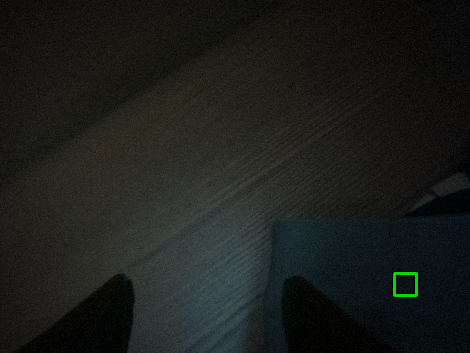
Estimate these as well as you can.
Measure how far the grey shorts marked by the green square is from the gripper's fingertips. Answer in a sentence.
The Euclidean distance from the gripper fingertips to the grey shorts marked by the green square is 0.21 m.

